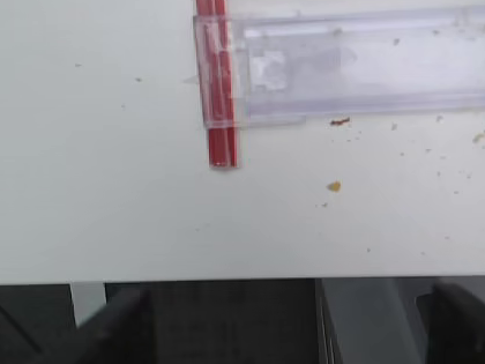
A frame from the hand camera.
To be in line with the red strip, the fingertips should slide 1 in left.
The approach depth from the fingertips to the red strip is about 4 in.
